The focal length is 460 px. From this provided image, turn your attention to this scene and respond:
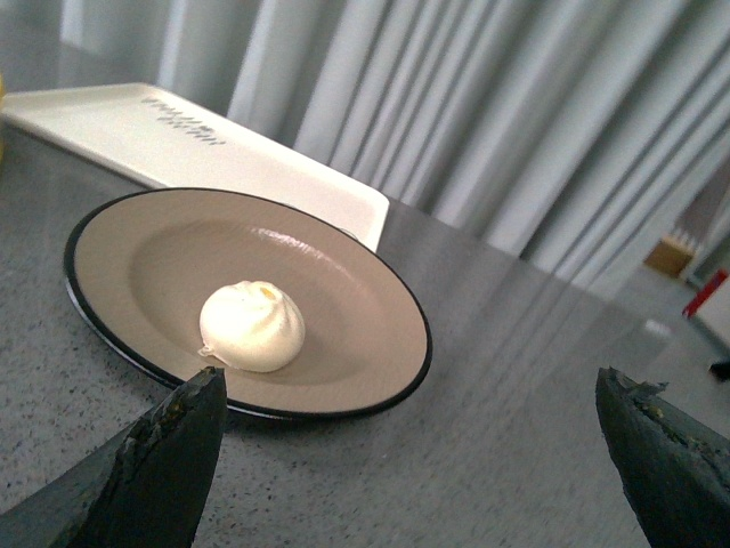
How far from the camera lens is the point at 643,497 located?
0.277ft

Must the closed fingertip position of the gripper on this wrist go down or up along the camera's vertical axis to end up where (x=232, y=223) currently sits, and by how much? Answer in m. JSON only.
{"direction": "up", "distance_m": 0.065}

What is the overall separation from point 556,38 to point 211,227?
1.681 feet

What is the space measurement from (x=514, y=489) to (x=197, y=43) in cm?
69.6

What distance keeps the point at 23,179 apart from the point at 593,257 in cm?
71.5

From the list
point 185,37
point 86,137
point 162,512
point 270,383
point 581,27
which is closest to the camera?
point 162,512

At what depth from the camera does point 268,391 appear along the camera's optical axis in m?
0.212

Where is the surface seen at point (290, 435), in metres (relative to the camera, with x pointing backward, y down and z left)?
(-0.250, 0.086, 0.041)

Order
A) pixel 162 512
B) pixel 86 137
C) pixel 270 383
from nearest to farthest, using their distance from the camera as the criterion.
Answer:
pixel 162 512, pixel 270 383, pixel 86 137

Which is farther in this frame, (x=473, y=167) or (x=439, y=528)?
(x=473, y=167)

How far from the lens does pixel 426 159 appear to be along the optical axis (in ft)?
2.214

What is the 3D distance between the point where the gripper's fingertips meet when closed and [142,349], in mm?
144

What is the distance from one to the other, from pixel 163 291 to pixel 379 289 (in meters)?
0.148

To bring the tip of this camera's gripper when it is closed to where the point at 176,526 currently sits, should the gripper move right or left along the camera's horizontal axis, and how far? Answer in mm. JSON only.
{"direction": "left", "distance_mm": 41}

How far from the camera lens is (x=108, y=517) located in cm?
6.2

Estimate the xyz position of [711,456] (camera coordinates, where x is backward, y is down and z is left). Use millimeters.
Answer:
(-71, 28, -54)

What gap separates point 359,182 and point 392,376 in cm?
42.4

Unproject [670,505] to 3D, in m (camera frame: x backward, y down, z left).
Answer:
(-0.078, 0.039, -0.053)

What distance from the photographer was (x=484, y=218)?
2.401ft

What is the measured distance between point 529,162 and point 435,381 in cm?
45.8

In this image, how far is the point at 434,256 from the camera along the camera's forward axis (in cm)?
56.9

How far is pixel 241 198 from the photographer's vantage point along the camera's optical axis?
35.0 cm

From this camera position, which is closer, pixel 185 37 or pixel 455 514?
pixel 455 514

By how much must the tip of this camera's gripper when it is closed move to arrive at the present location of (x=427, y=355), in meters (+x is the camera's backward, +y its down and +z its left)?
(-0.181, 0.024, -0.030)

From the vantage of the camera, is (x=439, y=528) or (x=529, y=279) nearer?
(x=439, y=528)

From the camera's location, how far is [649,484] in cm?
8.3

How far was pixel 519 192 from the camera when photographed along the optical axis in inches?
27.27
